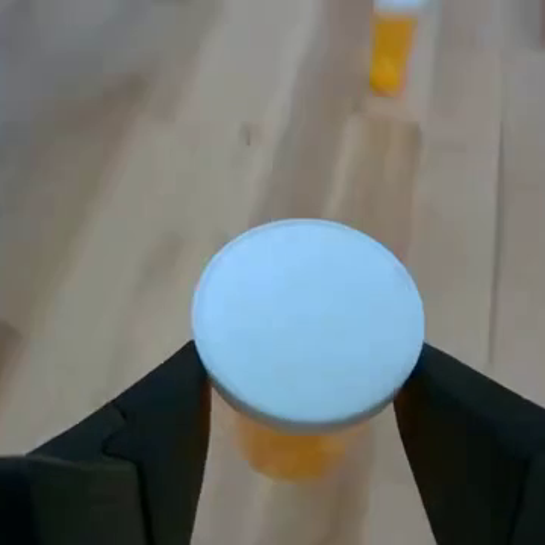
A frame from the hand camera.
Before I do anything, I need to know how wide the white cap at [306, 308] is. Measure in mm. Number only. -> 44
